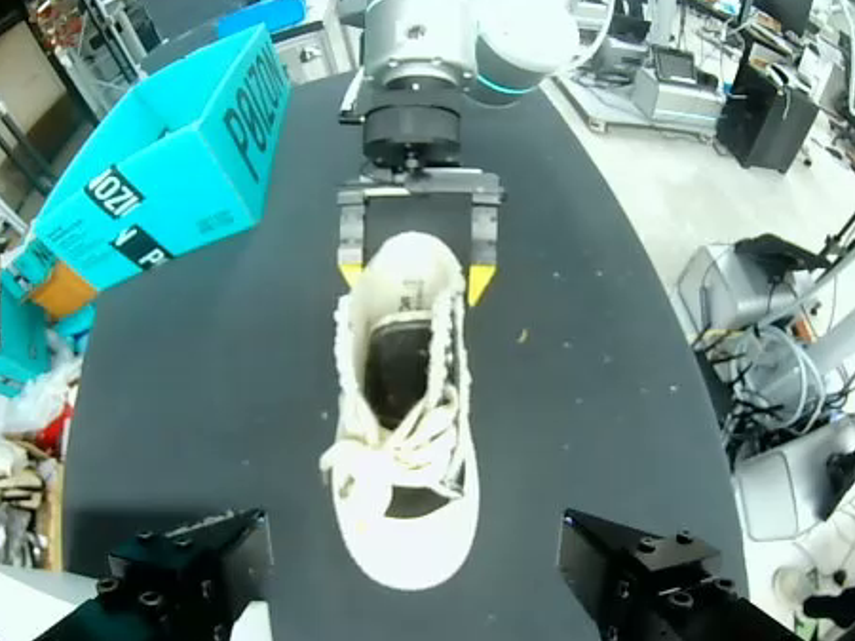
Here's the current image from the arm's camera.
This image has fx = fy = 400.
How must the shoe located at (398, 466) translate in the camera frame (left/right, up/down, forward/back) to arrive where the teal box located at (170, 175) is? Left 242 mm, then up 258 mm, then forward 107 mm
Is the 150 mm opening of the gripper too small for the shoe located at (398, 466)? No
